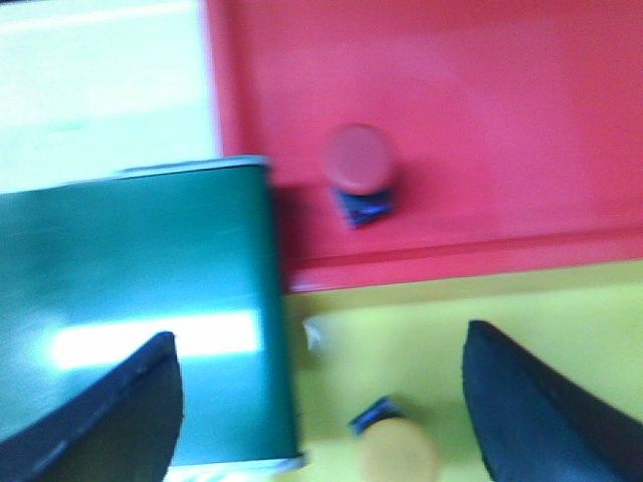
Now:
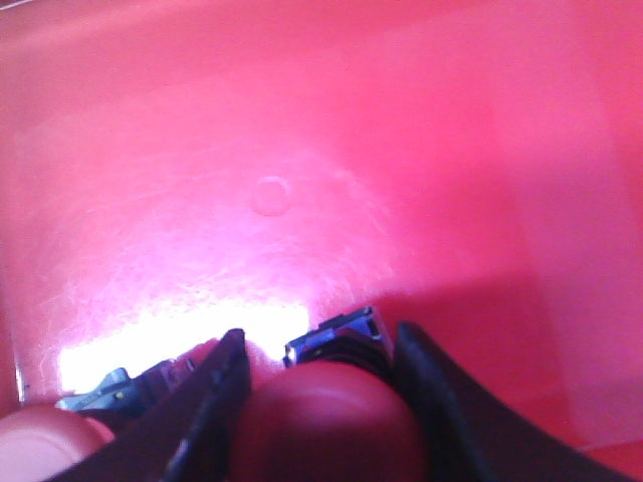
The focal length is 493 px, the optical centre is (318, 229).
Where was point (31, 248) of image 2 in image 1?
[288, 107]
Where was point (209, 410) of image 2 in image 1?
on the gripper
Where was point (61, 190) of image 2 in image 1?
[309, 78]
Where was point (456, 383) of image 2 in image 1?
on the gripper
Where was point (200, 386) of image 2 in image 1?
on the gripper
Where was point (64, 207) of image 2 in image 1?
[310, 87]
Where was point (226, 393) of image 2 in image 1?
on the gripper
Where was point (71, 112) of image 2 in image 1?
[319, 38]
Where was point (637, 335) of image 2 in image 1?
[621, 184]
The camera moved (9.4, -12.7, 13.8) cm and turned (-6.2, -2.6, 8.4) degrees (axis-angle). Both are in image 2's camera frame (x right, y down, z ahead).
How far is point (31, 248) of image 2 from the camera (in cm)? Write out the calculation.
Same point in image 1: (288, 107)
Lens distortion: small
Corrected for the turn = (288, 107) rotated by (6.2, 2.6, -8.4) degrees = (288, 53)
Parallax in x = 288 - 31 = 257 px
Pixels from centre = 288 - 318 = -30 px
Depth = (focal length * move right - pixels from centre * move ahead) / parallax = (493 * 9.4 - (-30) * 13.8) / 257 = (4634.2 - (-414)) / 257 = 5048.2 / 257 = 19.6 cm
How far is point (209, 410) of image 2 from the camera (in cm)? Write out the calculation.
Same point in image 1: it moves with the camera, so can't triangulate
Estimated depth ~ 8.0 cm
